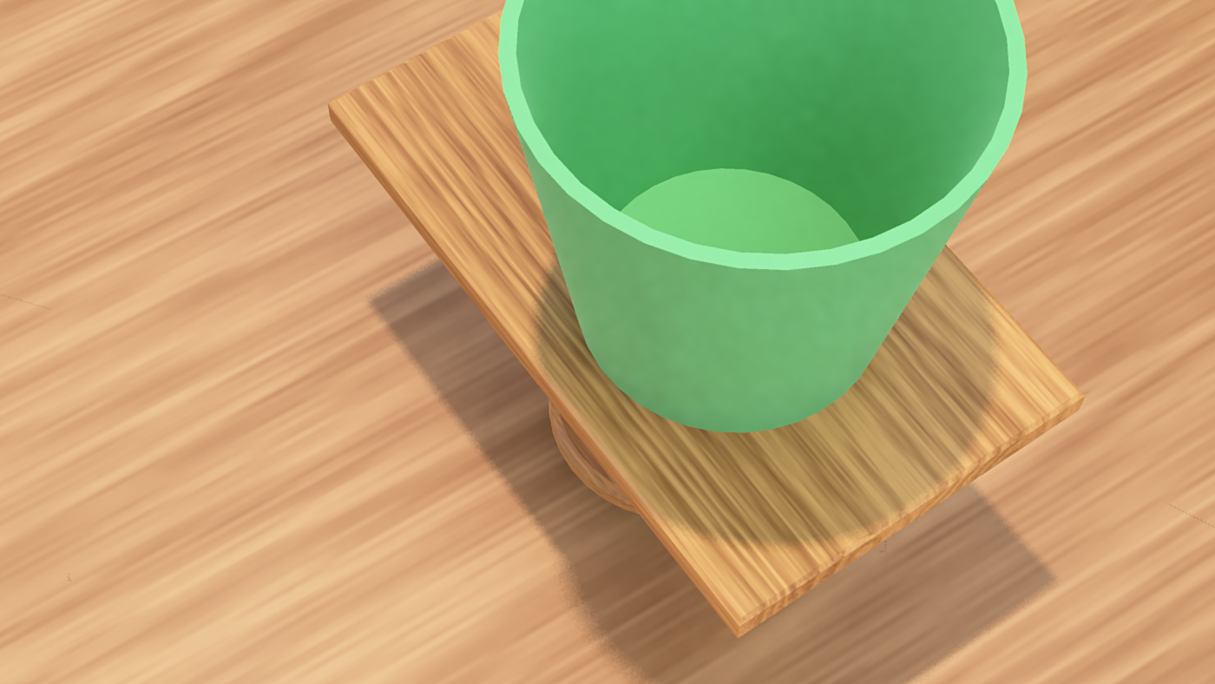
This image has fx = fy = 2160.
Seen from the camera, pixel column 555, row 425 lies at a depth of 49.6 centimetres.
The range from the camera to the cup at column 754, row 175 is 44.7 centimetres.
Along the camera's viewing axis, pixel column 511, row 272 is 43.9 centimetres out.
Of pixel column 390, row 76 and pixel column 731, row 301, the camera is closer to pixel column 731, row 301.
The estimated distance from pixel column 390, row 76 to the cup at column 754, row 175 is 8.2 centimetres.
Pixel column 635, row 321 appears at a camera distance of 38.2 centimetres.
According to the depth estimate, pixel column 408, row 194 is 44.8 centimetres from the camera.
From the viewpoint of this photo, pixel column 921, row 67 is 40.0 centimetres away.
